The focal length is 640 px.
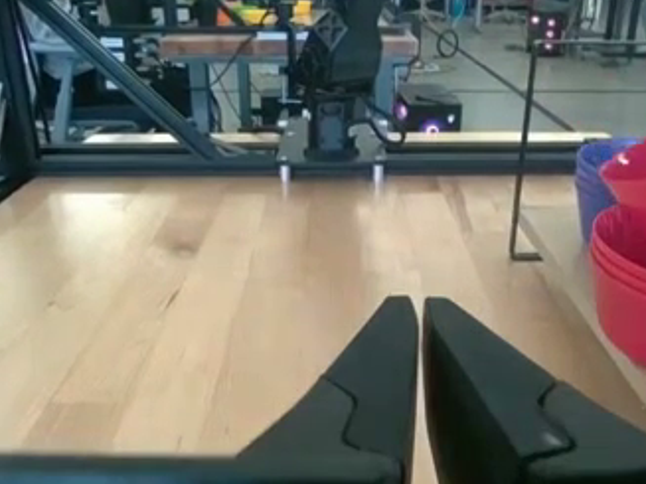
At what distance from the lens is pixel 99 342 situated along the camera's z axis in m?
0.501

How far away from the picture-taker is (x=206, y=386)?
1.445ft

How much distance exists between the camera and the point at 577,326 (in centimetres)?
47.7

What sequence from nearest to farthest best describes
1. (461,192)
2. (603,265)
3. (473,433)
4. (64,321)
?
(473,433) → (603,265) → (64,321) → (461,192)

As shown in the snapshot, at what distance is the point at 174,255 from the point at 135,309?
0.353 feet

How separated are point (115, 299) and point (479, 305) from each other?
308 millimetres

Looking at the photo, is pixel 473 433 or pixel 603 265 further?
pixel 603 265

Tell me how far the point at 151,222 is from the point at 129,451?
0.379 m

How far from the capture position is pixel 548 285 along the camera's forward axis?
0.539 m

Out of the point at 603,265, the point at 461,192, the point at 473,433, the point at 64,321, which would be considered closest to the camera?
the point at 473,433

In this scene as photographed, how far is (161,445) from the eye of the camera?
0.387 metres

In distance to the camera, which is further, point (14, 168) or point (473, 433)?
point (14, 168)

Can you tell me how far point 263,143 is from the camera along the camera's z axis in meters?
0.915

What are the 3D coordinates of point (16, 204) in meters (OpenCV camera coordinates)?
(-0.372, -0.046, 0.810)

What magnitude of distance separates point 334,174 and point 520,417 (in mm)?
761

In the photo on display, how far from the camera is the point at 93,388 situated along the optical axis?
1.467ft

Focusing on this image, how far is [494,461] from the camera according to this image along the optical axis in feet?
0.228

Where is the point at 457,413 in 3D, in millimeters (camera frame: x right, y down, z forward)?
(18, 22, 83)

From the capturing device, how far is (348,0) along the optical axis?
2.064 ft

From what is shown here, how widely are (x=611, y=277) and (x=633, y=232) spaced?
0.136 feet

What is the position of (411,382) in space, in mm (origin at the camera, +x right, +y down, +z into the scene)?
(11, 17, 75)

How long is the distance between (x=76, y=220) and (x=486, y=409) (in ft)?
2.425

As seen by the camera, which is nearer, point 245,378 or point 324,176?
point 245,378
